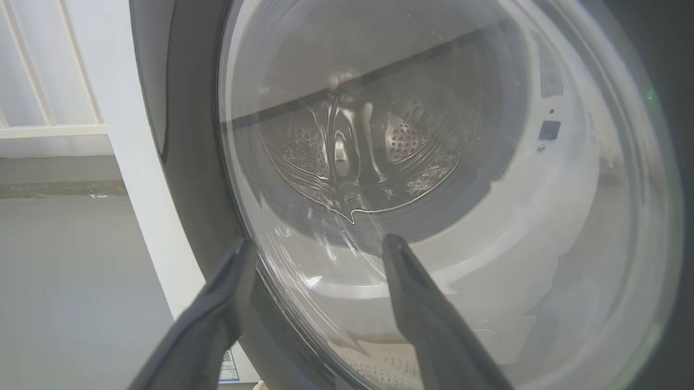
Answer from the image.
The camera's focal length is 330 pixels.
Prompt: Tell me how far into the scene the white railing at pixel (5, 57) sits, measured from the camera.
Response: 35.8 in

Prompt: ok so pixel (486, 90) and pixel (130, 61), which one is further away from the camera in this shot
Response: Pixel (486, 90)

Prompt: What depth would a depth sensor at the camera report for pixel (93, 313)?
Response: 26.6 in

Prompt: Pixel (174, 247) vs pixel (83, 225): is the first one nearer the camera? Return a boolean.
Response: True

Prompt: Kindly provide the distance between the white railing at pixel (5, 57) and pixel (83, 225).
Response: 23.4 in

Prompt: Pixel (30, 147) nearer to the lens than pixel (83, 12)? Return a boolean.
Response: False

